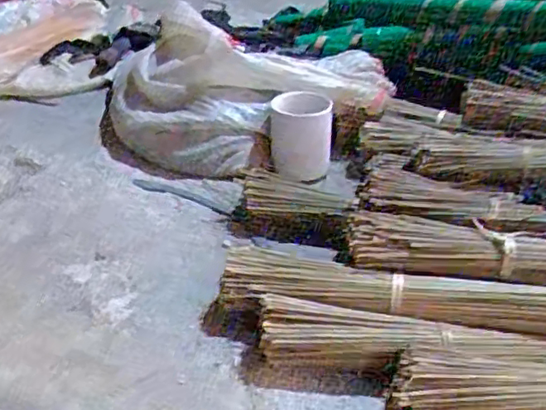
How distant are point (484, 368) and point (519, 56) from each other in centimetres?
64.1

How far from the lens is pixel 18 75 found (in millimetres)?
1082

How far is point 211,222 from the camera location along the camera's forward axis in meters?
0.748

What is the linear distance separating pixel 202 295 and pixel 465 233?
25.8 centimetres

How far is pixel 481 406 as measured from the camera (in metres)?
0.481

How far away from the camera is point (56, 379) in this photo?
516 mm

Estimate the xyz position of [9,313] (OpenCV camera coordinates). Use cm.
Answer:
(-25.9, 10.6, 59.8)

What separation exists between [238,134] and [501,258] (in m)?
0.393

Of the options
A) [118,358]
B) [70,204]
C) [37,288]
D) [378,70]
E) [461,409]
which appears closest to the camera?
[461,409]

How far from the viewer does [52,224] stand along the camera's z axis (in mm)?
729

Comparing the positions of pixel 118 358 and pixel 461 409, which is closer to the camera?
pixel 461 409

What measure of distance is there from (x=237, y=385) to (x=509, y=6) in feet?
2.243

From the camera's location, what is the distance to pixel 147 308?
1.962ft

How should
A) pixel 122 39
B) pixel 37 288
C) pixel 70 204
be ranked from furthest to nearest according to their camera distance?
pixel 122 39 → pixel 70 204 → pixel 37 288

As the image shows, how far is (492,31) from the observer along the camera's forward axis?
93.7cm

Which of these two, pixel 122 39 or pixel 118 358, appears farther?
pixel 122 39

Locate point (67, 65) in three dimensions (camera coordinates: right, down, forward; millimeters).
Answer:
(-378, -257, 1124)

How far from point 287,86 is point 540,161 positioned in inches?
13.11

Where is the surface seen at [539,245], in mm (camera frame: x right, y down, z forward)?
(246, 37, 578)

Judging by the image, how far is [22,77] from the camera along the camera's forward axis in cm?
107.7

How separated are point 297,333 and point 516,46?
660mm

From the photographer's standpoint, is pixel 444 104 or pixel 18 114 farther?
pixel 18 114

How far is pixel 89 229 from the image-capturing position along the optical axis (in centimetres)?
72.0
